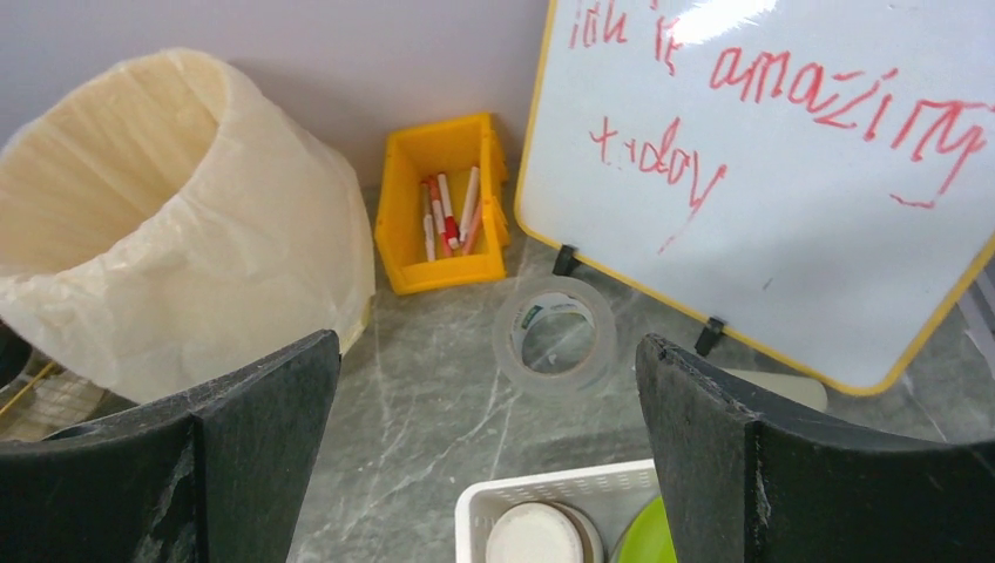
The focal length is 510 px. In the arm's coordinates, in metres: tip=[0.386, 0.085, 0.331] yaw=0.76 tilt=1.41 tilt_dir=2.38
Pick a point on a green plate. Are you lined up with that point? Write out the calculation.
Green plate: pixel (644, 530)
Going straight down, the gripper lands at: (599, 481)
Offset right in the picture ≈ 0.025 m
Offset up in the picture ≈ -0.029 m
Picture right, in the arm's axes = (cos(yaw), sin(yaw)) = (cos(0.76), sin(0.76)) = (0.725, 0.689)
Picture up, in the arm's axes = (-sin(yaw), cos(yaw)) = (-0.689, 0.725)
Move = offset right * picture right + offset up * picture up = 0.025 * (0.725, 0.689) + (-0.029) * (-0.689, 0.725) = (0.038, -0.004) m
New position = tip + move = (0.386, 0.085) + (0.038, -0.004) = (0.424, 0.081) m
Length of the move = sqrt(0.038^2 + (-0.004)^2) = 0.038 m
Lined up (within 0.02 m)? 0.038 >= 0.02, so no
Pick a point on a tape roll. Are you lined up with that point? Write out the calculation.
Tape roll: pixel (550, 296)
Going straight down, the gripper lands at: (599, 481)
Offset right in the picture ≈ -0.035 m
Offset up in the picture ≈ 0.167 m
Picture right, in the arm's axes = (cos(yaw), sin(yaw)) = (cos(0.76), sin(0.76)) = (0.725, 0.689)
Picture up, in the arm's axes = (-sin(yaw), cos(yaw)) = (-0.689, 0.725)
Move = offset right * picture right + offset up * picture up = -0.035 * (0.725, 0.689) + 0.167 * (-0.689, 0.725) = (-0.140, 0.097) m
New position = tip + move = (0.386, 0.085) + (-0.140, 0.097) = (0.246, 0.182) m
Length of the move = sqrt((-0.140)^2 + 0.097^2) = 0.170 m
Lined up (within 0.02 m)? 0.170 >= 0.02, so no
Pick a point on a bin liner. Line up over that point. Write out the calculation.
Bin liner: pixel (188, 243)
Going straight down, the gripper lands at: (599, 481)
Offset right in the picture ≈ -0.243 m
Offset up in the picture ≈ 0.133 m
Picture right, in the arm's axes = (cos(yaw), sin(yaw)) = (cos(0.76), sin(0.76)) = (0.725, 0.689)
Picture up, in the arm's axes = (-sin(yaw), cos(yaw)) = (-0.689, 0.725)
Move = offset right * picture right + offset up * picture up = -0.243 * (0.725, 0.689) + 0.133 * (-0.689, 0.725) = (-0.268, -0.071) m
New position = tip + move = (0.386, 0.085) + (-0.268, -0.071) = (0.118, 0.014) m
Length of the move = sqrt((-0.268)^2 + (-0.071)^2) = 0.277 m
Lined up before the move (within 0.02 m)? 0.277 >= 0.02, so no
